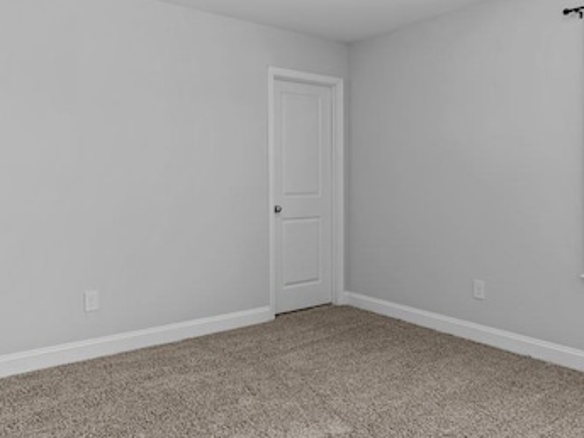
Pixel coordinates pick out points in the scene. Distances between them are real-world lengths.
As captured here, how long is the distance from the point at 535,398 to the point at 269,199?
2423 mm

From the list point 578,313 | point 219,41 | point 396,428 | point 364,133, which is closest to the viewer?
point 396,428

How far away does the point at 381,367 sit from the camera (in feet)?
11.0

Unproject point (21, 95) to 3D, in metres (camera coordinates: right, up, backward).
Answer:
(-1.64, 0.75, -3.20)

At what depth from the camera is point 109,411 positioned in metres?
2.75

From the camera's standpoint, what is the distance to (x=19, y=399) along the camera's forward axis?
9.49 feet

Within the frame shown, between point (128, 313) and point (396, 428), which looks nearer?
point (396, 428)

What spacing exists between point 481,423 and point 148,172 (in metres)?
2.61

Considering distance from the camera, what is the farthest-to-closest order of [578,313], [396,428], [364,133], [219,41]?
1. [364,133]
2. [219,41]
3. [578,313]
4. [396,428]

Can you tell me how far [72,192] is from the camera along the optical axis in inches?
136

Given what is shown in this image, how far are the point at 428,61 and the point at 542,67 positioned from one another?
0.98 m

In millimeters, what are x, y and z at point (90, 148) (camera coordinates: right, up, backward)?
(-1328, 472, -3501)

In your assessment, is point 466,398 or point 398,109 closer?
point 466,398

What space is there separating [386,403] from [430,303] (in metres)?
1.58

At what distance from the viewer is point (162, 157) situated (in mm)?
3827

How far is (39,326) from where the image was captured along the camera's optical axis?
3.38m

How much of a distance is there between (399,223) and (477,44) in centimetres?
156

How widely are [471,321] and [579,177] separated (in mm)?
1316

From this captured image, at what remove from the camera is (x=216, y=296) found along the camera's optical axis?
4.18 m

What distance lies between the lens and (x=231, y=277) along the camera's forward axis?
4.26 metres

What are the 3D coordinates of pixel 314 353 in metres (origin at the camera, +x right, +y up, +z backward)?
(0.16, -0.90, -3.63)

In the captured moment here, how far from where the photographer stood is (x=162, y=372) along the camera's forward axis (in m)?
3.30

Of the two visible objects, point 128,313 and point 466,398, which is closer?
point 466,398
